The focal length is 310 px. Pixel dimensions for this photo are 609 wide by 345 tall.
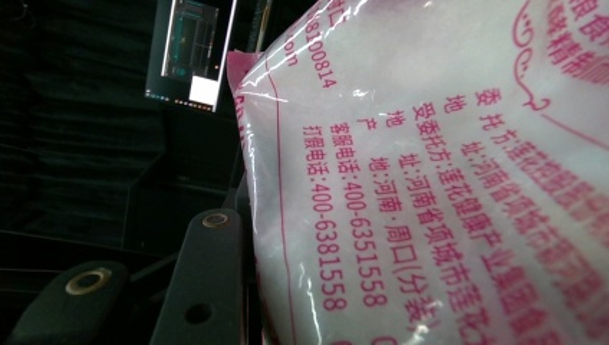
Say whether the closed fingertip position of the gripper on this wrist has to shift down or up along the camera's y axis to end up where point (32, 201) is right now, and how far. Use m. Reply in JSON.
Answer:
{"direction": "down", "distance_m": 0.230}

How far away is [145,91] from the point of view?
6.130ft

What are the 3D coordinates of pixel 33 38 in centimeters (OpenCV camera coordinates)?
(-189.7, -94.4, 217.1)

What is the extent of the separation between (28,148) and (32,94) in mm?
419

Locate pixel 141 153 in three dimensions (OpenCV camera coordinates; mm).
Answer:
(-1285, -156, 2449)

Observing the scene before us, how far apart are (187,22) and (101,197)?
161.4 centimetres

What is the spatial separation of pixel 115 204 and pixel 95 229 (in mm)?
280

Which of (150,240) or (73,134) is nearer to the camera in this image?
(150,240)

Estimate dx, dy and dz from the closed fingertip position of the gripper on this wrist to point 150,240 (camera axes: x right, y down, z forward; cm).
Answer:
(-95.2, 41.2, 178.3)

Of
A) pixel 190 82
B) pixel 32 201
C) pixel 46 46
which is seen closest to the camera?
pixel 190 82

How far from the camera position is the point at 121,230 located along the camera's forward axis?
2.581 m

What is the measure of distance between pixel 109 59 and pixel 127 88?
0.223 m

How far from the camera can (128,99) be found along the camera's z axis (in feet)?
7.683

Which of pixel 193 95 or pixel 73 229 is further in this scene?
pixel 73 229

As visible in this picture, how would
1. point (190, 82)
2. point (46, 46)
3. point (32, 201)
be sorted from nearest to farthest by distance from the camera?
point (190, 82)
point (46, 46)
point (32, 201)

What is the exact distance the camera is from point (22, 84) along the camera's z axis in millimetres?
2237

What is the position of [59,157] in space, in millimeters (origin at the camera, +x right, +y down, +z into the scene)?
(-1898, -120, 2397)

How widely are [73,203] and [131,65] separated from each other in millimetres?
1212

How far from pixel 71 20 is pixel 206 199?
5.286 feet

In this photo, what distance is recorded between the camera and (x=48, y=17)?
2.149 metres

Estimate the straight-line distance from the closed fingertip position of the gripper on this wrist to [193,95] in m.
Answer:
1.956

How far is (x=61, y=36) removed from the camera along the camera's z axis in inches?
86.08

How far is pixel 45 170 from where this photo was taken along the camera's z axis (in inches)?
94.93

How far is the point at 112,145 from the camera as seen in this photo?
7.931ft

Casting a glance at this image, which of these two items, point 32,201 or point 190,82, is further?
point 32,201

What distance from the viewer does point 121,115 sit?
2.367m
